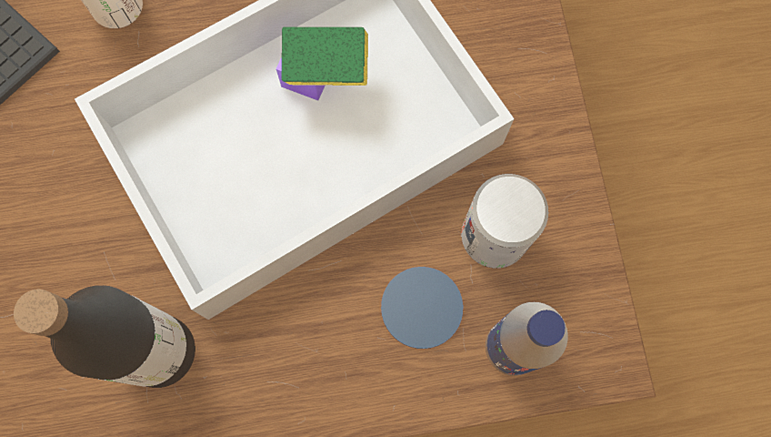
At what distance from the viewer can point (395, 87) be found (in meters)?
0.89

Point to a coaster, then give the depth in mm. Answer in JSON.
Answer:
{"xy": [422, 308], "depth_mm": 821}

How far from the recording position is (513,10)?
0.92 meters

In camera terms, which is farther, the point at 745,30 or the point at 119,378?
the point at 745,30

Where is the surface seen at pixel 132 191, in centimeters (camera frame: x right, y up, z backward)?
(-25.7, 2.7, -77.8)

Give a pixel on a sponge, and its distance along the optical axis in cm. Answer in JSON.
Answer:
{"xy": [325, 55], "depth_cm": 80.0}

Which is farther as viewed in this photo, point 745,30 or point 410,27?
point 745,30

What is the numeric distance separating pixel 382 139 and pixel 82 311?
408mm

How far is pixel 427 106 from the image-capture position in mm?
882

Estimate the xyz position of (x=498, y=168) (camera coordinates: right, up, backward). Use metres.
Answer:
(0.128, 0.056, -0.866)

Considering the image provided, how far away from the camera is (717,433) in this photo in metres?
1.56

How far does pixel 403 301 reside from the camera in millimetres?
822

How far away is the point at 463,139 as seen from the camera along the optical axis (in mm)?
795

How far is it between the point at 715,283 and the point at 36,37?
138.3cm

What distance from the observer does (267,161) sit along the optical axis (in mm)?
863

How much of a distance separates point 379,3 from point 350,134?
170 mm

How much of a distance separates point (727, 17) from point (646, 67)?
239 millimetres

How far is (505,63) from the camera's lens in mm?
900
